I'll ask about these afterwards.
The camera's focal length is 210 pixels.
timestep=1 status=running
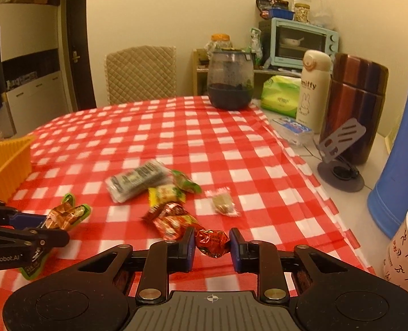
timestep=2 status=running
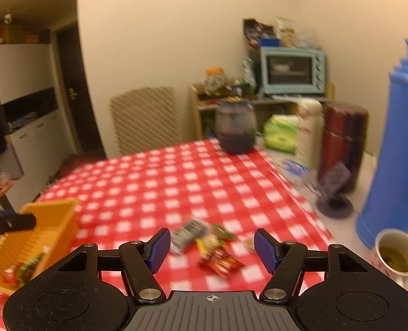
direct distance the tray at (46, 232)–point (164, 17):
144.1 cm
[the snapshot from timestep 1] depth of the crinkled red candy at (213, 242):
11.8 cm
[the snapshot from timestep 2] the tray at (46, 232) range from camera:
41.6 cm
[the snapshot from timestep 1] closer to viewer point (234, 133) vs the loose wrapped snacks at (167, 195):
the loose wrapped snacks at (167, 195)
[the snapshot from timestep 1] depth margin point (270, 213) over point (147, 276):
17.2 cm
